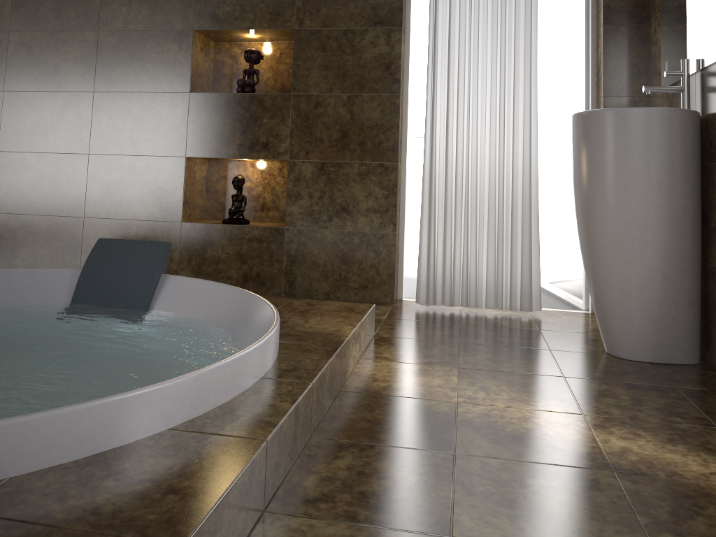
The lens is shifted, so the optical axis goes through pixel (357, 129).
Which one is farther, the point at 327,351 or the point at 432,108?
the point at 432,108

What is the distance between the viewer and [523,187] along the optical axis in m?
2.94

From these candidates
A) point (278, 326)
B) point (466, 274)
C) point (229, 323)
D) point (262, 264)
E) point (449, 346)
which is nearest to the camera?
point (278, 326)

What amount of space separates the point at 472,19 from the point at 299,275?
5.24 ft

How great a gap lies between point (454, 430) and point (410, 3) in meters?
2.34

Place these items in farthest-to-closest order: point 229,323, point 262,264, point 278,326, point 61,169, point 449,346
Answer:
point 61,169 > point 262,264 > point 449,346 > point 229,323 > point 278,326

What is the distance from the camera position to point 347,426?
1483 millimetres

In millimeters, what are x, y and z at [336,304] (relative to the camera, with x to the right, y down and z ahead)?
(-84, 686, 2370)

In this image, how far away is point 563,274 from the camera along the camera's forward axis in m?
3.46

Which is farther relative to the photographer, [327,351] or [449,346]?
[449,346]

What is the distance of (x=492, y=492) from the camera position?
1.19 meters

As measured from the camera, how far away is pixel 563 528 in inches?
42.1

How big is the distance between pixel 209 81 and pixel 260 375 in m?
2.43

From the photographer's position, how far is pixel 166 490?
91 centimetres

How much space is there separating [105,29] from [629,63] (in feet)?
9.34

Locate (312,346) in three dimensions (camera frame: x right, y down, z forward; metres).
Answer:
(-0.13, 0.63, 1.75)

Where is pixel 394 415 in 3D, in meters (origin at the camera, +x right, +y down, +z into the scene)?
(0.10, 0.74, 1.57)

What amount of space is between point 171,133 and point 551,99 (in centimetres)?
230

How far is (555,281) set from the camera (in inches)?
141

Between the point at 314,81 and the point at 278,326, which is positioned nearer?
the point at 278,326

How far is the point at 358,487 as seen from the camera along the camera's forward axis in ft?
3.90

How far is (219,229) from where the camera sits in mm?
3251

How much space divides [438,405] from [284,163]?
6.75 ft
